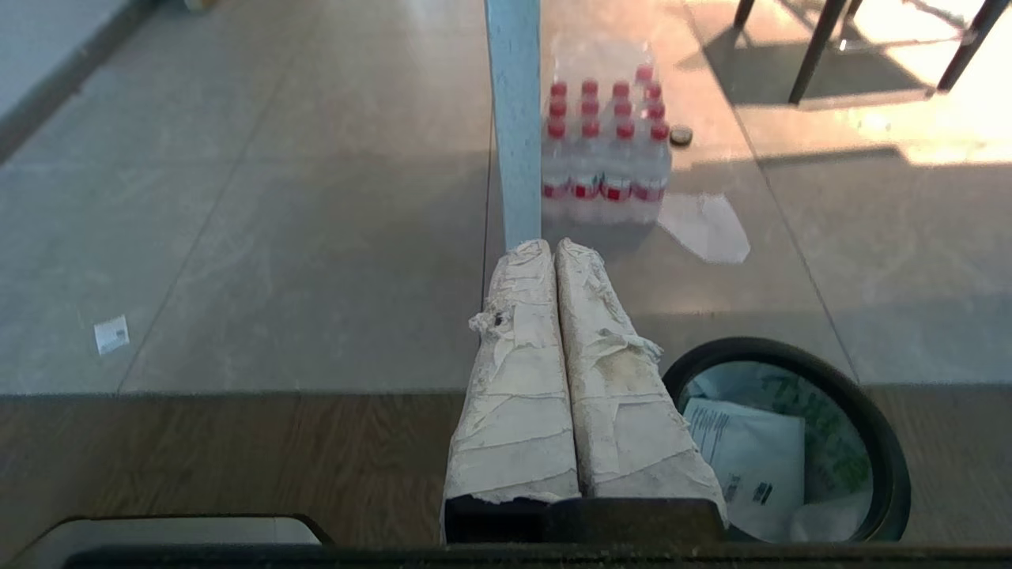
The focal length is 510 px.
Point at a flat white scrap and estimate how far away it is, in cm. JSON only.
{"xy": [708, 230], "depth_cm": 104.5}
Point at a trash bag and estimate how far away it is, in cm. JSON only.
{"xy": [830, 458], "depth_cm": 53.2}
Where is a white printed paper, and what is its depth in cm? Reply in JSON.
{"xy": [743, 466], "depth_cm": 55.6}
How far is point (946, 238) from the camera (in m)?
1.02
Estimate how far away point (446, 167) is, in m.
1.19
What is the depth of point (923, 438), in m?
0.78
